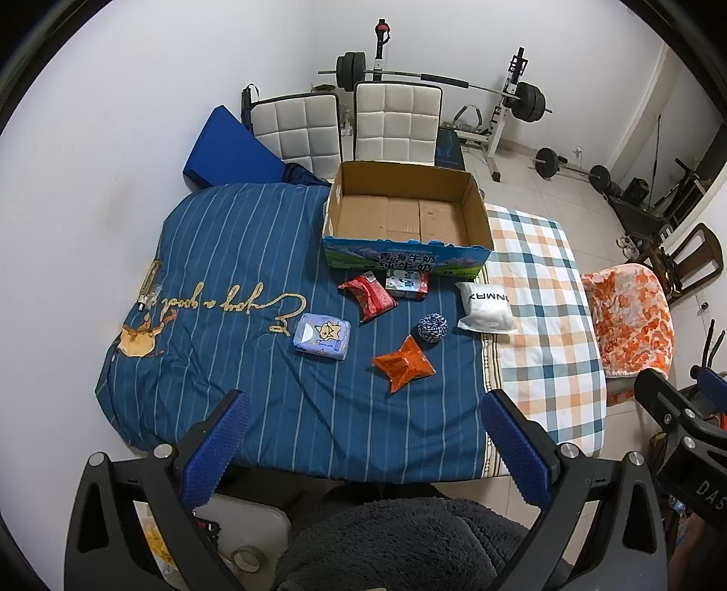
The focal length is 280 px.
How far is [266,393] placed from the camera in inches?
17.41

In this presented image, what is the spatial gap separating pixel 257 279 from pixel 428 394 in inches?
15.58

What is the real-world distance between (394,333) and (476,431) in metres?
0.230

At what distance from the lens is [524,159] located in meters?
1.815

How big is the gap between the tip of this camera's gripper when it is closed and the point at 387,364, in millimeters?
334

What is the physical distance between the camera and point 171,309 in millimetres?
509

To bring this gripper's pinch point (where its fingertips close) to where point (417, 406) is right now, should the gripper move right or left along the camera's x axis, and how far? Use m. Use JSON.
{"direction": "right", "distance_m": 0.092}

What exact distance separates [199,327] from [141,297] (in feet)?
0.696

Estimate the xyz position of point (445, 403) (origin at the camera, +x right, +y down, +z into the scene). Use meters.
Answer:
(0.141, 0.150, 0.438)

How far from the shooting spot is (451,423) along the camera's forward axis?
1.392ft

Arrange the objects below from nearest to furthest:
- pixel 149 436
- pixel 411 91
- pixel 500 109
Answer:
pixel 149 436
pixel 411 91
pixel 500 109

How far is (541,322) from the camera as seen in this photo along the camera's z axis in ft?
1.695

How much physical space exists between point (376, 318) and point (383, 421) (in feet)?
0.607

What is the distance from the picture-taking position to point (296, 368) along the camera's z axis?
0.461m

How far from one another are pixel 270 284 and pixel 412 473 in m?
0.437

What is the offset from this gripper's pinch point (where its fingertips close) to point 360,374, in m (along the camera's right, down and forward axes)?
(-0.004, 0.066, 0.331)

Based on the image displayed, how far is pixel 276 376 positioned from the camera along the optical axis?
1.497ft

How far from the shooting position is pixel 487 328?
19.05 inches

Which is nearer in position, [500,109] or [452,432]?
[452,432]

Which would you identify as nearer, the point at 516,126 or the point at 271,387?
the point at 271,387

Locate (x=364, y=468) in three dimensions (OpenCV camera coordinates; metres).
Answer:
(0.003, 0.244, 0.395)

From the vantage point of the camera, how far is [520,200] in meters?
1.556

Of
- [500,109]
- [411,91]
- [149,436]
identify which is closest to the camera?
[149,436]

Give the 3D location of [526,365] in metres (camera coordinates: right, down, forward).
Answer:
(0.323, 0.099, 0.474)

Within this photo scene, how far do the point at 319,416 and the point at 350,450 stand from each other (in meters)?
0.075

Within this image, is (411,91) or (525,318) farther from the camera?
(411,91)

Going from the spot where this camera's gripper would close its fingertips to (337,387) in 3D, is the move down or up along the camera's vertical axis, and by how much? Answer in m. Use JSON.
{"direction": "down", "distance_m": 0.085}
